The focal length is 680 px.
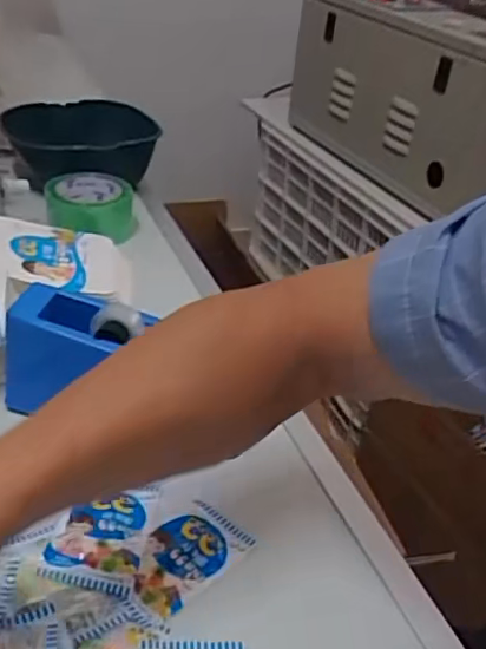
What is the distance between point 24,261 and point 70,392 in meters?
0.391

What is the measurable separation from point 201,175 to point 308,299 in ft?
5.452

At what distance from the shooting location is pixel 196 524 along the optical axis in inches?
18.97

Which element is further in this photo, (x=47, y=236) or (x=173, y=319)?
(x=47, y=236)

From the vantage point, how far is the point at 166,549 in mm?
462

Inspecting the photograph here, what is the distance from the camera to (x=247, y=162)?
6.556 ft

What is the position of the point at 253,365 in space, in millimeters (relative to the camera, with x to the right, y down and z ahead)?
(5, 22, 359)

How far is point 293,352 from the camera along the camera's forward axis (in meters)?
0.361

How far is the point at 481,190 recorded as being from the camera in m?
1.085

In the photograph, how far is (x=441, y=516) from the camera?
1024 mm

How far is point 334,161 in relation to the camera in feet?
4.384

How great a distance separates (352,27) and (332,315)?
1.115m

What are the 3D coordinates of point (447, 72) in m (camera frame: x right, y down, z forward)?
(0.304, -0.372, 1.070)

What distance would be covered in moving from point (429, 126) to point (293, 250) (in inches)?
21.20

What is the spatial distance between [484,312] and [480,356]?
20 mm

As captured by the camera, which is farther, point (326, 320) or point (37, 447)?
point (326, 320)

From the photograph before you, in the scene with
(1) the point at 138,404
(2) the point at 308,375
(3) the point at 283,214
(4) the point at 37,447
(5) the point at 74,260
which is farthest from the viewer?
(3) the point at 283,214

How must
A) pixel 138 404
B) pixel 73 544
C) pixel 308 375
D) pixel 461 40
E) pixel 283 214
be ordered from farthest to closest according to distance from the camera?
1. pixel 283 214
2. pixel 461 40
3. pixel 73 544
4. pixel 308 375
5. pixel 138 404

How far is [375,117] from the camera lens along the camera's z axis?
1.282 meters

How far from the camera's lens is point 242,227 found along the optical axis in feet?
7.520

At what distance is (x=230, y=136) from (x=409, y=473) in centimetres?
118.3

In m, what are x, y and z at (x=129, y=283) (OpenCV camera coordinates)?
(-0.135, -0.047, 0.816)

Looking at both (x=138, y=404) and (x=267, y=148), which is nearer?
(x=138, y=404)
